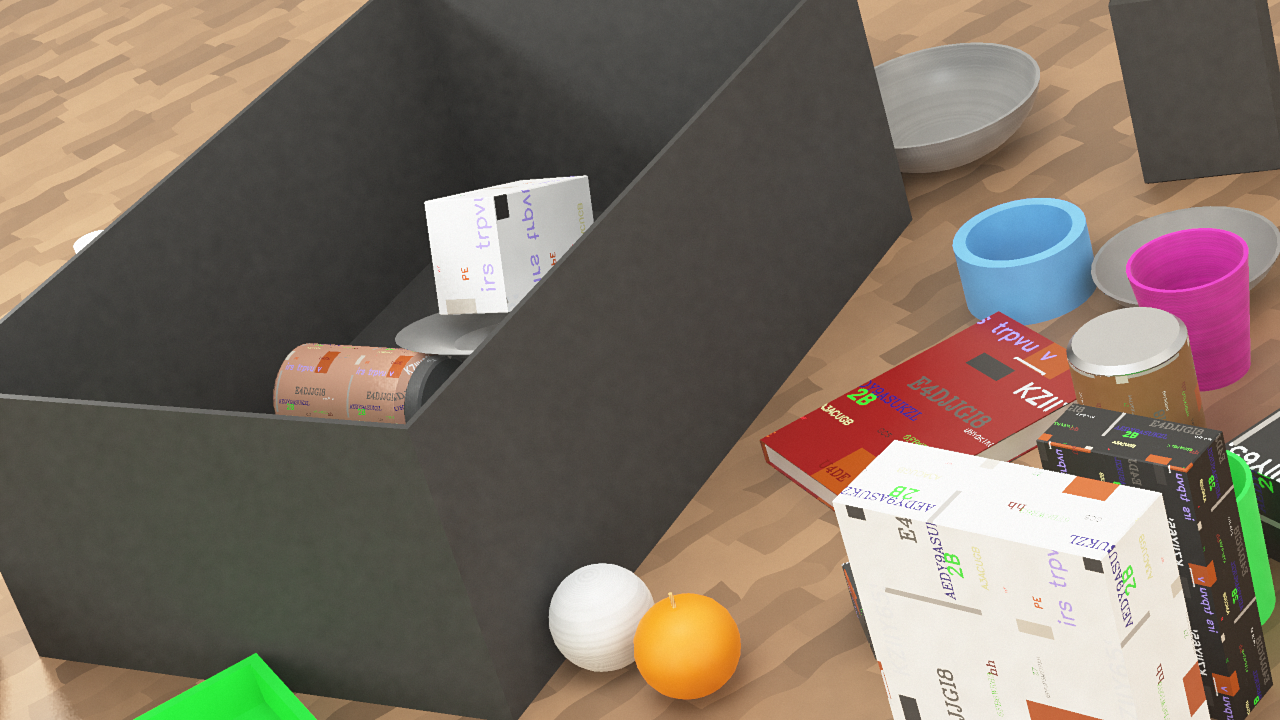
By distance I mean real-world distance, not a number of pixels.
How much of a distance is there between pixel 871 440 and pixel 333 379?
0.405m

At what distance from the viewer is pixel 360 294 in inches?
89.74

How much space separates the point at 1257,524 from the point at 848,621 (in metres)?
0.267

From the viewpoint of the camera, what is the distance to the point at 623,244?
186.8 cm

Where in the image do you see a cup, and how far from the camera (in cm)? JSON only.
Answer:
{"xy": [1200, 296], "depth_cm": 185.1}

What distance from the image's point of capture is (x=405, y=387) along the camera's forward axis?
2.047m

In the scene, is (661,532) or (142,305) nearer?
(661,532)

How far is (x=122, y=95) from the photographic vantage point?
285.1 centimetres

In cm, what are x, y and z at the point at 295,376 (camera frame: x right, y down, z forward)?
(-24.8, 1.2, 209.6)

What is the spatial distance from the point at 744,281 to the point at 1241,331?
0.339m

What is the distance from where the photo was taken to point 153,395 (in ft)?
6.836

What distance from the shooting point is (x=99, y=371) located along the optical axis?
80.14 inches

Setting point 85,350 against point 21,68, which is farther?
point 21,68

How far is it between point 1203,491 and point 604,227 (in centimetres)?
47.0

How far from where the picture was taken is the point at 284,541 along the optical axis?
1800 millimetres

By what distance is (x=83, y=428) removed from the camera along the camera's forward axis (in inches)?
72.21

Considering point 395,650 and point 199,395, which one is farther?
point 199,395

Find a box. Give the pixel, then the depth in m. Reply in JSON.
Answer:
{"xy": [503, 240], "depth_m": 2.097}

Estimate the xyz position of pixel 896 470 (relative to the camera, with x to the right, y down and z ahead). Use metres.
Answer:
(0.133, 0.057, 1.515)
